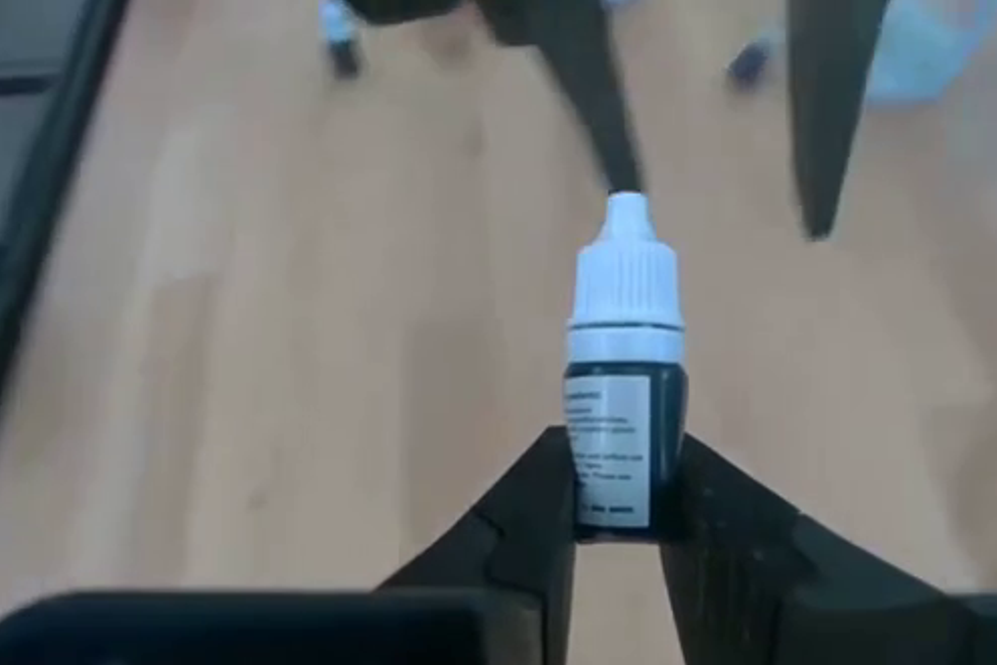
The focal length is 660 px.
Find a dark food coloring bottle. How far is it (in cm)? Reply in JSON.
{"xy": [625, 375], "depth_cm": 9.3}
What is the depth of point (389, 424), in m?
0.303
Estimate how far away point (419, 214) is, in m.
0.362
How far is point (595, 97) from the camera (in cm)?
17.3
